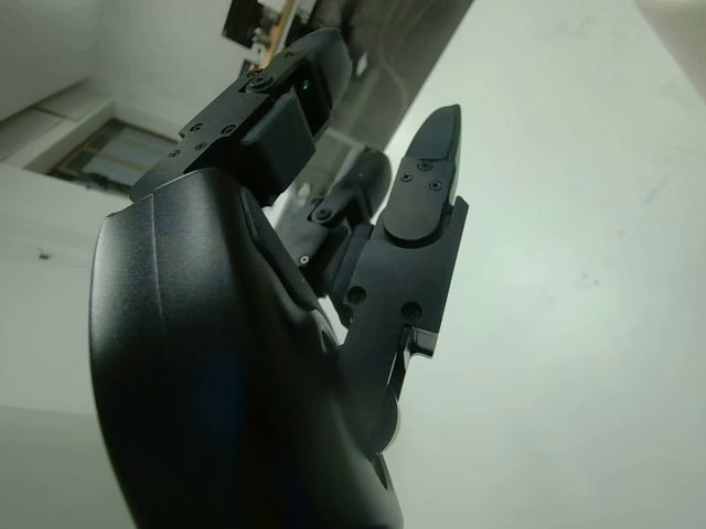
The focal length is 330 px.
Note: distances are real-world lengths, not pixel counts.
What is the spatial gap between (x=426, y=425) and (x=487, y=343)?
0.108 meters

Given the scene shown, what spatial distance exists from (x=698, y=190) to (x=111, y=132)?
440.6 cm

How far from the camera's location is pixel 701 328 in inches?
7.18

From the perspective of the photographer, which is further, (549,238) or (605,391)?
(549,238)

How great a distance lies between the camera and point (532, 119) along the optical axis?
1.030 ft

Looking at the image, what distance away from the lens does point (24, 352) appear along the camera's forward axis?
50.68 inches

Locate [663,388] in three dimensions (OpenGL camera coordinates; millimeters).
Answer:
(190, -79, -190)

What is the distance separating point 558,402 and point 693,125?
0.685ft

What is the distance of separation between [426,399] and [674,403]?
0.197m

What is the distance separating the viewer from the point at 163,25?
2901mm

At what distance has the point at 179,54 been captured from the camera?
305.6cm

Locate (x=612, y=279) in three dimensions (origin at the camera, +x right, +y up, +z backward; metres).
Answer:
(0.187, -0.016, -0.227)

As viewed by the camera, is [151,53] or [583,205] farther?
[151,53]

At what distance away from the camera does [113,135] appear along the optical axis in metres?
3.437

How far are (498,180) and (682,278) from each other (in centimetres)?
17.0

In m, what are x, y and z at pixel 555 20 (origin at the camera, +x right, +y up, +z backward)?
(0.209, 0.233, -0.319)

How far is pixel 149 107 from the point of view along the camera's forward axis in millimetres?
3491

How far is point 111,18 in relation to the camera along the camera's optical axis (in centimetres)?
291.3

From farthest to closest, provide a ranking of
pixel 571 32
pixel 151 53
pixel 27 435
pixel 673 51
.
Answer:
pixel 151 53
pixel 27 435
pixel 571 32
pixel 673 51

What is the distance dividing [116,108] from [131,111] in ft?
0.551

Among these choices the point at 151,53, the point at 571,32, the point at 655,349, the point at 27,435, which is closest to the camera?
the point at 655,349

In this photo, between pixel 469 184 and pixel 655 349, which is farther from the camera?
pixel 469 184

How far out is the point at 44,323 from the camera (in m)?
1.410
